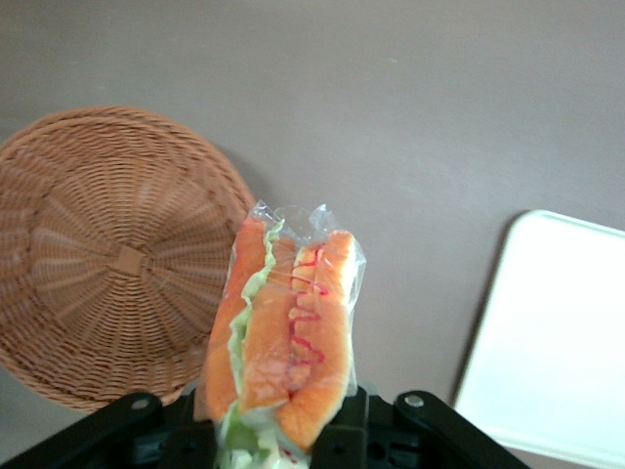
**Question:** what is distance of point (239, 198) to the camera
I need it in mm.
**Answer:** Somewhere near 342mm.

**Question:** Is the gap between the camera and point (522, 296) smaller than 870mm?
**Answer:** Yes.

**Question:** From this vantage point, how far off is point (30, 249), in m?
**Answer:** The depth is 0.387m.

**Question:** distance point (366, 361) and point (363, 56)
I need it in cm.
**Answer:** About 32.6cm, straight-line.

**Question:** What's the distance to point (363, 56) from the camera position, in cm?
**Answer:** 38.6cm or so.

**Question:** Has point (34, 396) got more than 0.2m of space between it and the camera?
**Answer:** Yes.

